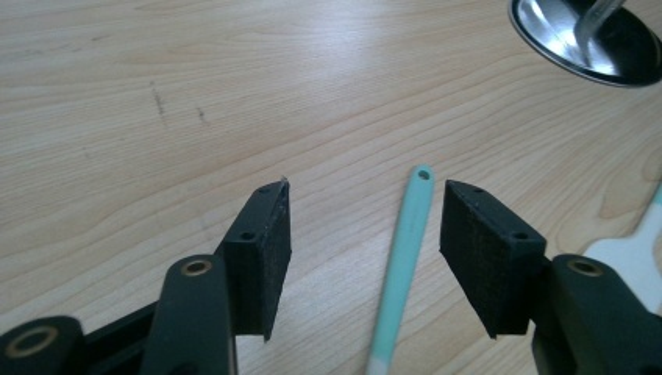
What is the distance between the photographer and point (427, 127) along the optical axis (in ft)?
0.738

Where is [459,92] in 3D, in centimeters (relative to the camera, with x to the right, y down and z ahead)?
(9.4, -6.9, 24.7)

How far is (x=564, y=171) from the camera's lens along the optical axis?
22.0 cm

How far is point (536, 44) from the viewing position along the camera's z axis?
0.945ft

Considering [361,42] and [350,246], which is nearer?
[350,246]

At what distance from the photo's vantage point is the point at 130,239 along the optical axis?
0.163m

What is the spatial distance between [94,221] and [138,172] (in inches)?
1.26

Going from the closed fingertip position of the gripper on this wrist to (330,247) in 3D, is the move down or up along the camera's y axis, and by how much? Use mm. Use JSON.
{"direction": "down", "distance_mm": 23}

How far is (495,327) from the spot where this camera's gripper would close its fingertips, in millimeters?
52

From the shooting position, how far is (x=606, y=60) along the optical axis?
28.6 centimetres

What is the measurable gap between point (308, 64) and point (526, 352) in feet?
0.705

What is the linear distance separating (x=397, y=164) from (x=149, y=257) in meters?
0.142

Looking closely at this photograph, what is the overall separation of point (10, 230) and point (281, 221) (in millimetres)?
153

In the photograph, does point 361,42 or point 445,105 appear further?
point 361,42

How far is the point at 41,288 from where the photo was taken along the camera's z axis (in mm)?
147

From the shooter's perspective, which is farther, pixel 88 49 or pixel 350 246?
pixel 88 49

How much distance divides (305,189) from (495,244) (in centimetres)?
12.5

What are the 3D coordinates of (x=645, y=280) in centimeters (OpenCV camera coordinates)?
(17.1, 5.1, 18.4)

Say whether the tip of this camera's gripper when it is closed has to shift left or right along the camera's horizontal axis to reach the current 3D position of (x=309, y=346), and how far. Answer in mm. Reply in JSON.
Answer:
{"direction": "left", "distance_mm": 19}

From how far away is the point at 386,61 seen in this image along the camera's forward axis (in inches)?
10.07

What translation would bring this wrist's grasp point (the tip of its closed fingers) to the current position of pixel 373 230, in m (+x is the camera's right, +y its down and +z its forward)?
(0.013, 0.015, 0.067)

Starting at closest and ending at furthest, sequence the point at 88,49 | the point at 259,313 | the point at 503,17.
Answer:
the point at 259,313
the point at 88,49
the point at 503,17

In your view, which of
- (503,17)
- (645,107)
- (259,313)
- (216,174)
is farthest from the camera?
(503,17)

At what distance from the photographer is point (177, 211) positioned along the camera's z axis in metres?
0.173

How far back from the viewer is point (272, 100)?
8.70 inches

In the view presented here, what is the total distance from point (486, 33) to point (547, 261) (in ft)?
0.926

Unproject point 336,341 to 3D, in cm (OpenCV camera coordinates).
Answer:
(0.2, 6.8, 15.0)
